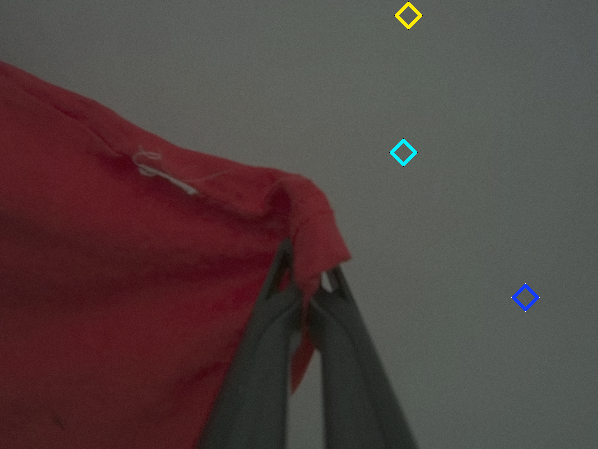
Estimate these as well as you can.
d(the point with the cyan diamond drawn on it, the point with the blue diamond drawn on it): 16.0 cm
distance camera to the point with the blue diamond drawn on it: 28.9 cm
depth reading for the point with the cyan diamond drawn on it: 28.2 cm
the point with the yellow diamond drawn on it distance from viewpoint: 26.5 cm
